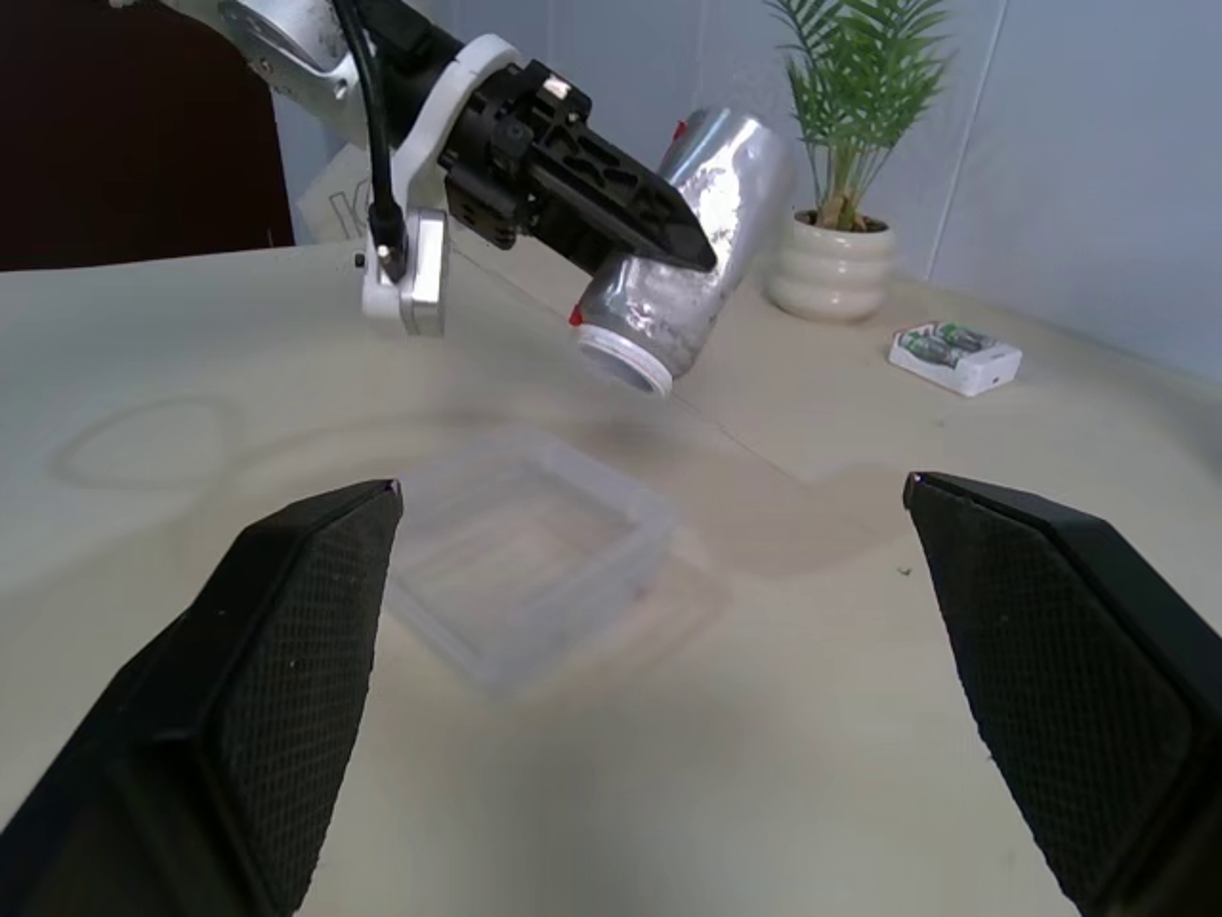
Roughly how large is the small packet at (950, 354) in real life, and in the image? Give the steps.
Real span ~ 9.1 cm
Endpoints: (897, 332), (1011, 381)
Span in the image = sqrt((1011 - 897)**2 + (381 - 332)**2) = 124 px
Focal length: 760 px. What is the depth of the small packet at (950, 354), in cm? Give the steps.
Distance from the camera = focal length * real span / span in the image = 760 * 9.1 / 124 = 55.8 cm
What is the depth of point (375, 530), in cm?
9.4
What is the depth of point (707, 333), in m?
0.339
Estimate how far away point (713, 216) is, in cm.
32.1
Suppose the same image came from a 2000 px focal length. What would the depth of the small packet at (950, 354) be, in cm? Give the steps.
Distance from the camera = focal length * real span / span in the image = 2000 * 9.1 / 124 = 146.8 cm
